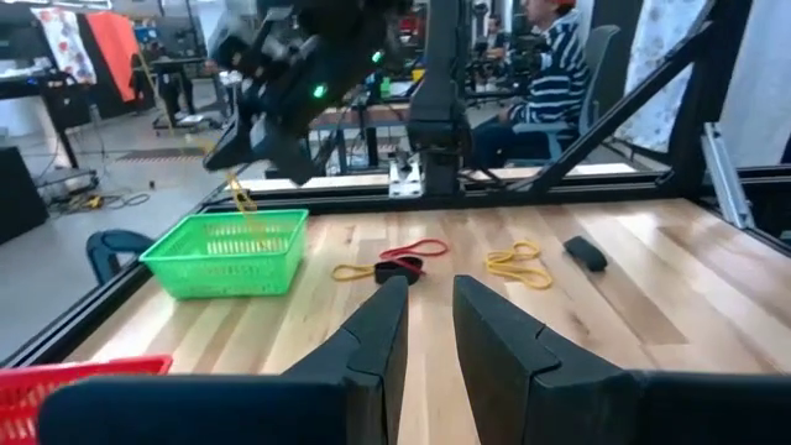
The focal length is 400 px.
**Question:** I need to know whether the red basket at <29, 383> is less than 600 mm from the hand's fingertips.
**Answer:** yes

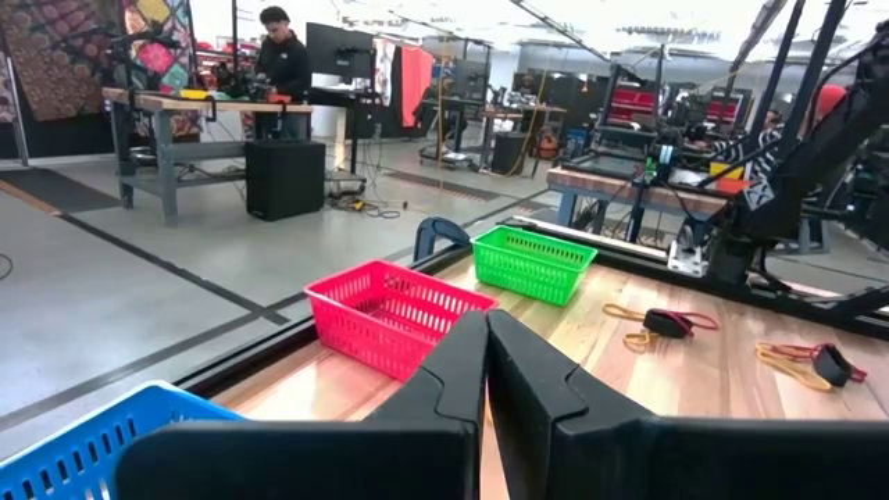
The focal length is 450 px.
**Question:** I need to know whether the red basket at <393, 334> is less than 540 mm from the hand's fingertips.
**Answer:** yes

